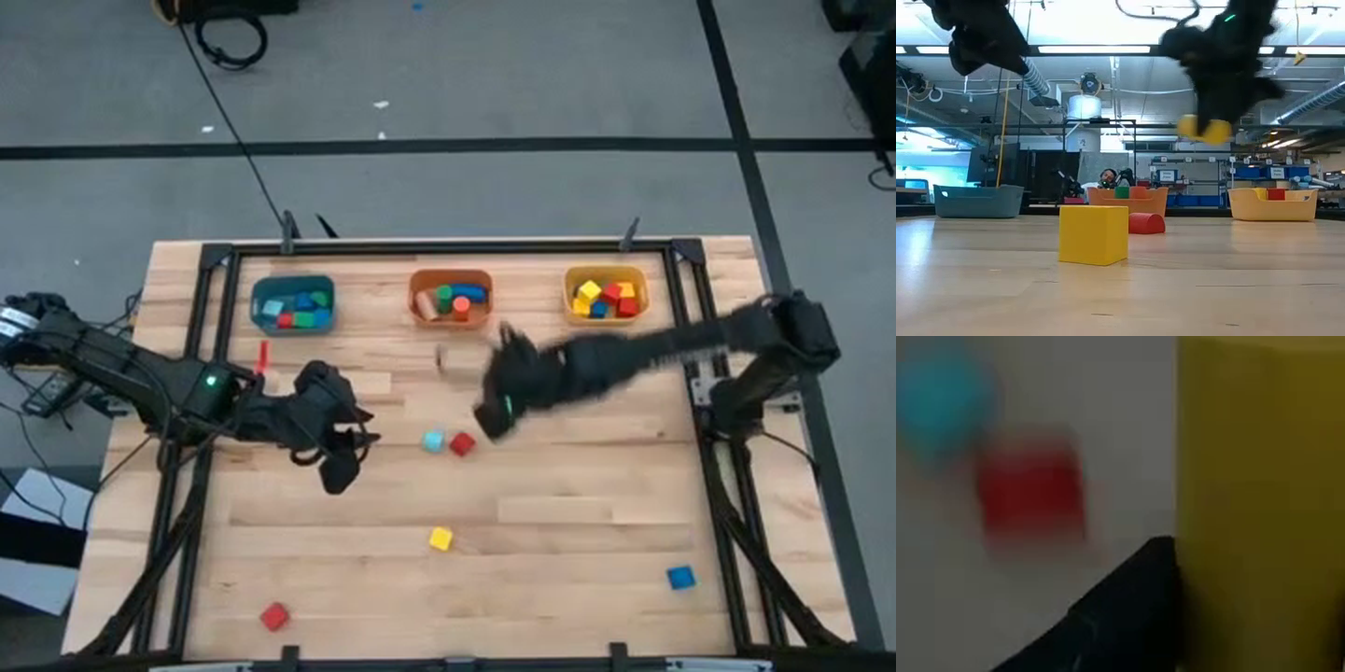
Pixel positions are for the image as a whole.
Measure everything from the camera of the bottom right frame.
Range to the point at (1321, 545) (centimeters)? Around 7.9cm.
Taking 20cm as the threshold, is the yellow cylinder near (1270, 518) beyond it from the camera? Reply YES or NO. NO.
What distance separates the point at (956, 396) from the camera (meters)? Around 0.230m.
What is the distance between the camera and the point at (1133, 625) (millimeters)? Around 74mm.
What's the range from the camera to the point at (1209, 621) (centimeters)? Around 8.7cm.
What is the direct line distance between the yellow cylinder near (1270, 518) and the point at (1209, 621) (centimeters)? Around 1.9cm.
